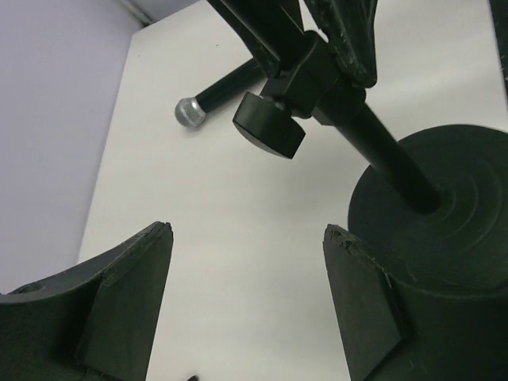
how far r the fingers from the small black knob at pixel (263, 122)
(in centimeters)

6.3 cm

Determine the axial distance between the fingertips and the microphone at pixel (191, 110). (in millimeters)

348 mm

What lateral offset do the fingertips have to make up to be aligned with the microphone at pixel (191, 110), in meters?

left 0.097 m

